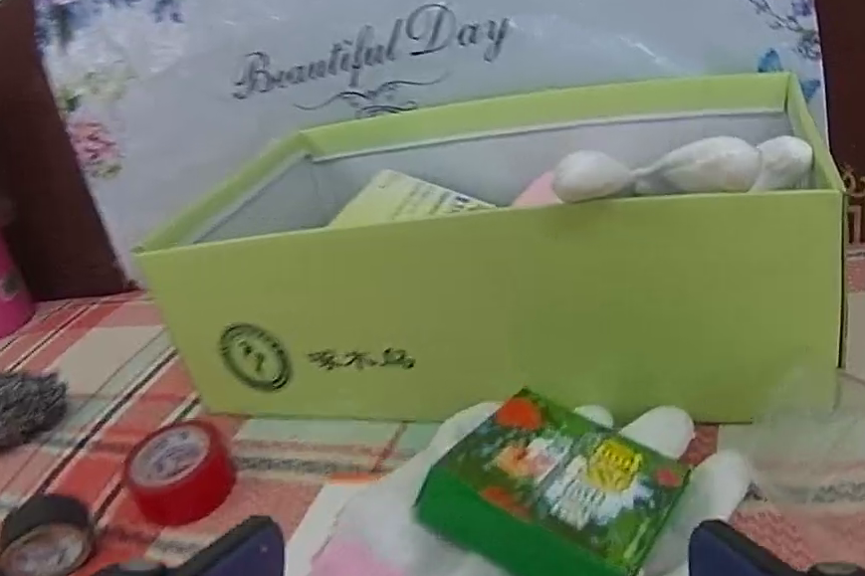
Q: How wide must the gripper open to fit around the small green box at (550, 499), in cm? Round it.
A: approx. 6 centimetres
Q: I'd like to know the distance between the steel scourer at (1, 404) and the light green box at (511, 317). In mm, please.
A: approx. 278 millimetres
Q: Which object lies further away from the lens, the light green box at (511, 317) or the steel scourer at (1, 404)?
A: the steel scourer
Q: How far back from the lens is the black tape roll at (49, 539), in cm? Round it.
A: approx. 25 centimetres
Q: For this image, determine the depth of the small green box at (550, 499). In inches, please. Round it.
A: approx. 8 inches
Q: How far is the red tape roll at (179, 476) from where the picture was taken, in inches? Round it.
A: approx. 11 inches
